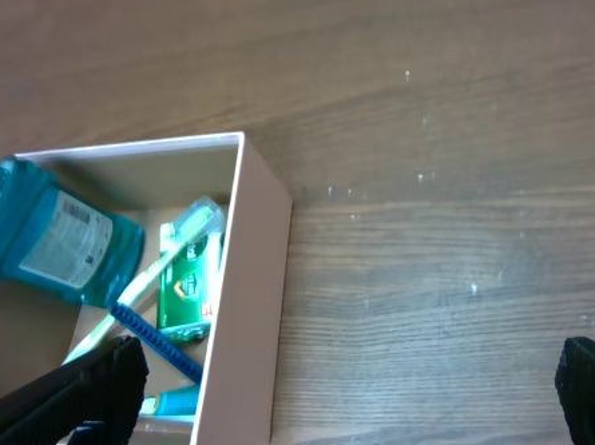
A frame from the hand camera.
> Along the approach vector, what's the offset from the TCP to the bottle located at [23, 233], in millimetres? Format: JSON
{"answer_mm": 173}
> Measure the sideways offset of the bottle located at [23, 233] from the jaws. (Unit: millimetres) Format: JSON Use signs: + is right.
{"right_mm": -211}
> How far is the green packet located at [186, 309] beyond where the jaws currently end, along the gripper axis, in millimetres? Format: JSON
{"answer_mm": 186}
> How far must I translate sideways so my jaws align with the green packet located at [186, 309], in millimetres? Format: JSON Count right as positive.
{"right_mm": -119}
